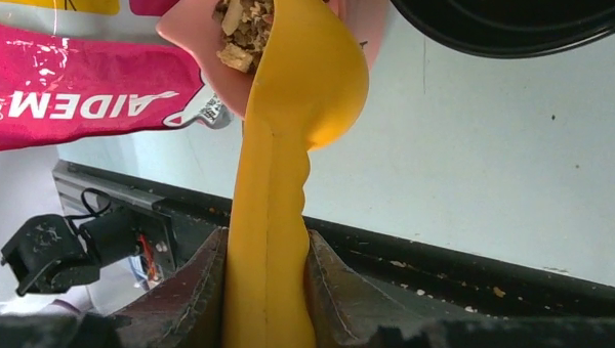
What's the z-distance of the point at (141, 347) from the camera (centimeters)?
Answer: 4.2 centimeters from the camera.
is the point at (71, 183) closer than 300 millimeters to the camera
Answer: no
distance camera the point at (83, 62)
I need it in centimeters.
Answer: I'd estimate 26.1 centimeters.
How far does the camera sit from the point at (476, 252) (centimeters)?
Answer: Maybe 26.3 centimeters.
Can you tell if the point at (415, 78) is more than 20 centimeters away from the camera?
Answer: yes
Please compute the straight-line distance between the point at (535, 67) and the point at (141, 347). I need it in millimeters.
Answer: It's about 221 millimeters.
